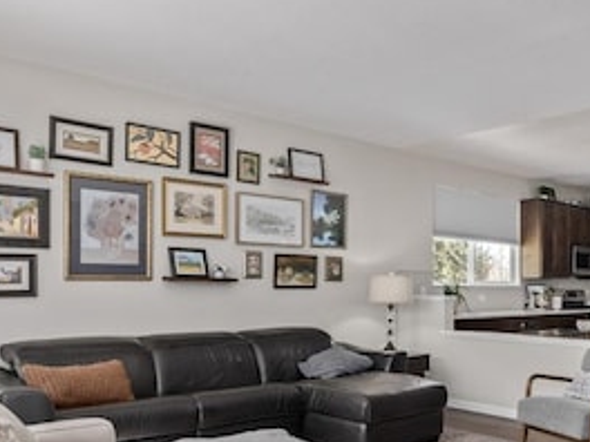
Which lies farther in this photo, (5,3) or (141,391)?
(141,391)

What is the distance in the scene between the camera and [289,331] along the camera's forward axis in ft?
18.1

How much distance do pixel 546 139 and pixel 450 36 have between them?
10.0 feet

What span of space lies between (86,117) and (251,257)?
5.48 ft

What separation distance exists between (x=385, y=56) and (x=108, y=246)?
2.43 m

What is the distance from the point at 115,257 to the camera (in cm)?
498

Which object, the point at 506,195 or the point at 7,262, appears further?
the point at 506,195

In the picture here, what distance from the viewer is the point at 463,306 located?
7.28 metres

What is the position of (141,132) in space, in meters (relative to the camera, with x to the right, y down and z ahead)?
(-1.10, -0.64, 5.19)

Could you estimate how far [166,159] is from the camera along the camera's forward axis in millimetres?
5289

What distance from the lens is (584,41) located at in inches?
140

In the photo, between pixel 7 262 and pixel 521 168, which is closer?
pixel 7 262

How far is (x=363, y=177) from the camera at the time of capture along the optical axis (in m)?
6.51

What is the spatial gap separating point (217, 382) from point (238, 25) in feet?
8.35

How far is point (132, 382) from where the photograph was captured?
4531 millimetres

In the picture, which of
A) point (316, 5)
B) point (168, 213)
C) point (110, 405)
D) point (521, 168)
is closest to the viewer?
point (316, 5)

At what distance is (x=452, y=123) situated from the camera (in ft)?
17.9

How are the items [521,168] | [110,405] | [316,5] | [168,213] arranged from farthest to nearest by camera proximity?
[521,168] → [168,213] → [110,405] → [316,5]

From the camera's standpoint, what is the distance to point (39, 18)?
12.8 ft

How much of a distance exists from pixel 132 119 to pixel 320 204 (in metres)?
1.83

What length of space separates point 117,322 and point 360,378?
1.86 metres

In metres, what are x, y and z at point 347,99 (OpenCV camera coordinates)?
(0.43, -0.92, 5.02)

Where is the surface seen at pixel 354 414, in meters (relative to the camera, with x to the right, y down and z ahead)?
(0.42, 1.34, 4.33)
